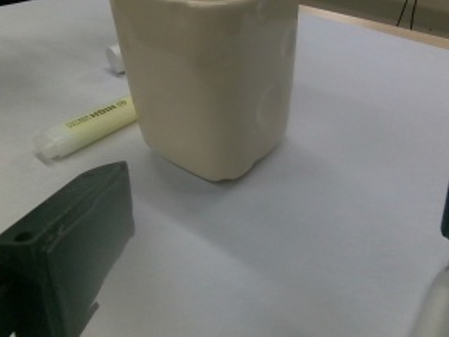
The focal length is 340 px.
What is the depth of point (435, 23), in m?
1.303
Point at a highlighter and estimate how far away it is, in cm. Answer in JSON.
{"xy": [88, 124], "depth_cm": 23.2}
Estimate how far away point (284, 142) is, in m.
0.241
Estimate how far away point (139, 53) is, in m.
0.169
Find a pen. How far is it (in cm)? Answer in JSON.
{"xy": [437, 303], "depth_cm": 14.9}
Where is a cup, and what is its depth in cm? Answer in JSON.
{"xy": [209, 65], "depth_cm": 15.3}
